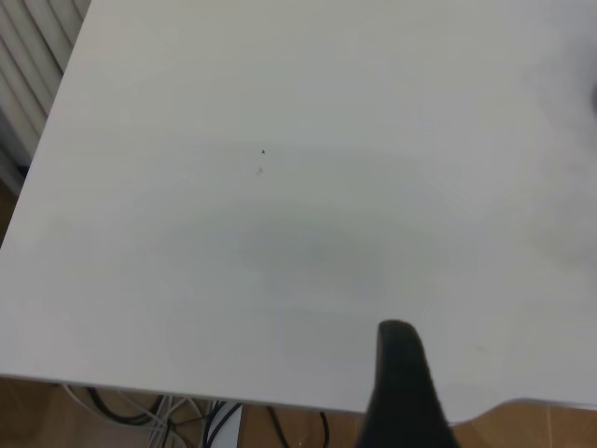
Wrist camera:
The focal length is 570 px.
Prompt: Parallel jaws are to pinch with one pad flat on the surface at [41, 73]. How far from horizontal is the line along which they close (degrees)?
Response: 12

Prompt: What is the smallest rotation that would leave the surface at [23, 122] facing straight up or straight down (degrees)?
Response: 85

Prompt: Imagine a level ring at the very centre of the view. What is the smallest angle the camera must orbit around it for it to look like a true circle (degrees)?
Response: 29

